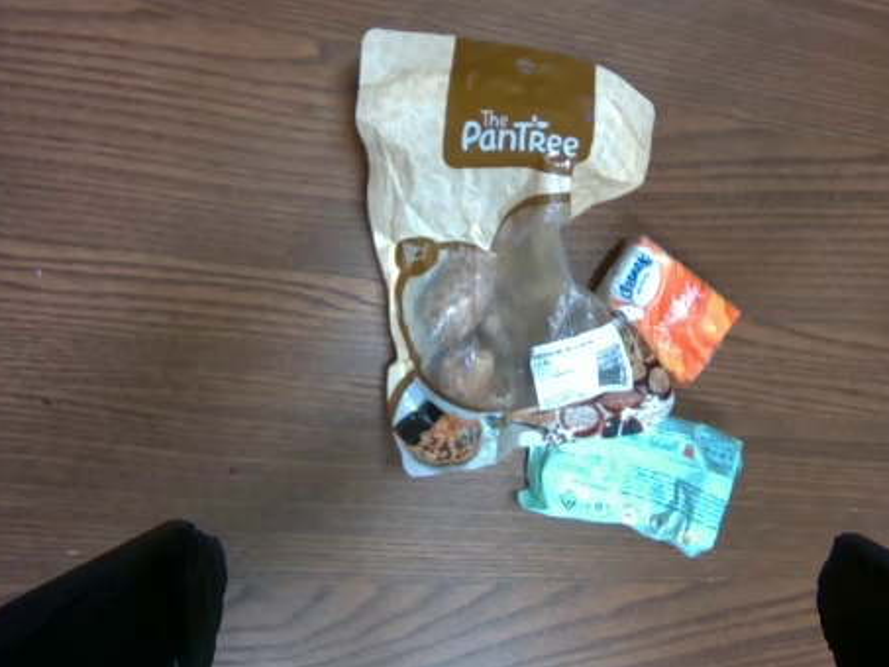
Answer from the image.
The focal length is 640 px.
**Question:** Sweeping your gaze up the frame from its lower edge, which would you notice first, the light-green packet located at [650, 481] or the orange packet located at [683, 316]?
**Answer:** the light-green packet

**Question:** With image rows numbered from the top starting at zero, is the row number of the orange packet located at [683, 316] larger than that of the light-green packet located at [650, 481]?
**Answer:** no

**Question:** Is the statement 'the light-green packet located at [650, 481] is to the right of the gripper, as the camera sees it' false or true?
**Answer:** true

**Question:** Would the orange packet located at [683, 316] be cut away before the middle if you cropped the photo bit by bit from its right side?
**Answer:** yes

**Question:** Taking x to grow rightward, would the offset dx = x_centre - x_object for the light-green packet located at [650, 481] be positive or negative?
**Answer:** negative

